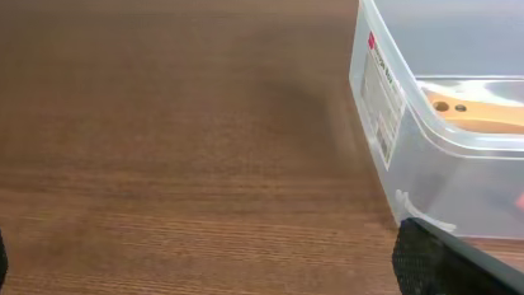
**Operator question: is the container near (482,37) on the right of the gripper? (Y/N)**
Y

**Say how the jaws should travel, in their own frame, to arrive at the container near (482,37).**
233 mm to the right, 34 mm down and 258 mm forward

